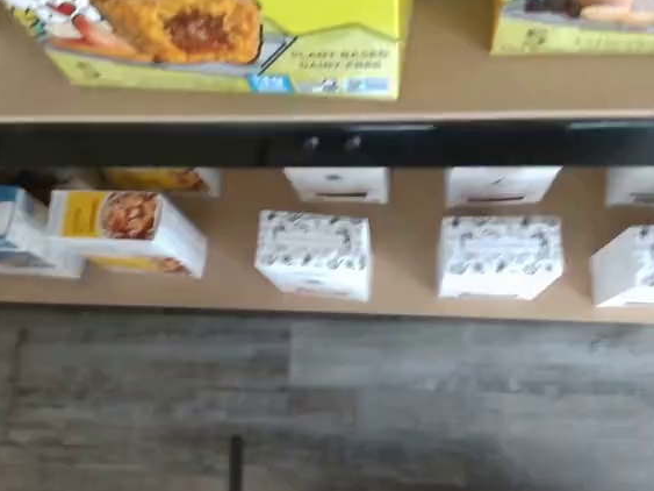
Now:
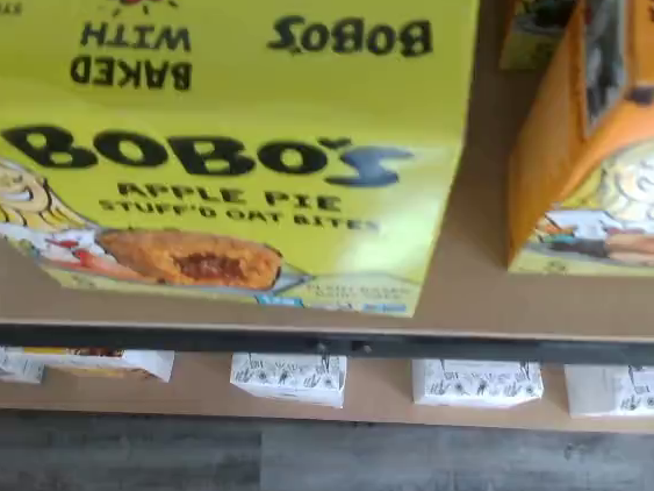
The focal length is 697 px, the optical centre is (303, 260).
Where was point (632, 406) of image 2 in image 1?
[652, 283]
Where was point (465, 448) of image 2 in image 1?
[489, 342]
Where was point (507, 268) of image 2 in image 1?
[489, 50]
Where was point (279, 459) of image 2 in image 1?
[307, 352]
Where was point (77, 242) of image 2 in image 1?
[74, 5]
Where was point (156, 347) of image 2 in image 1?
[164, 160]
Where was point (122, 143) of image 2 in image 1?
out of view
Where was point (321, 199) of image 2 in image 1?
out of view
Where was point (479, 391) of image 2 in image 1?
[497, 270]
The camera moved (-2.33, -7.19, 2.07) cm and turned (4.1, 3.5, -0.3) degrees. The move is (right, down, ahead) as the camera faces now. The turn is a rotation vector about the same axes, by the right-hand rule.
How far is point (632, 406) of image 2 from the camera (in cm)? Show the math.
In image 1: (652, 283)
Lens distortion: small
Without the rotation = (652, 283) rotated by (-4.1, -3.5, 0.3) degrees = (602, 333)
Parallax in y = 333 - 406 = -73 px
Pixels from centre = 333 - 260 = 73 px
Depth = (focal length * move down - pixels from centre * move ahead) / parallax = (697 * (-7.19) - 73 * 2.07) / (-73) = (-5011.43 - 151.11) / (-73) = -5162.54 / (-73) = 70.7 cm
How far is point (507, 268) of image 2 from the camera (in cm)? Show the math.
In image 1: (489, 50)
Lens distortion: small
Without the rotation = (489, 50) rotated by (-4.1, -3.5, 0.3) degrees = (442, 107)
Parallax in y = 107 - 268 = -161 px
Pixels from centre = 107 - 260 = -153 px
Depth = (focal length * move down - pixels from centre * move ahead) / parallax = (697 * (-7.19) - (-153) * 2.07) / (-161) = (-5011.43 - (-316.71)) / (-161) = -4694.72 / (-161) = 29.2 cm
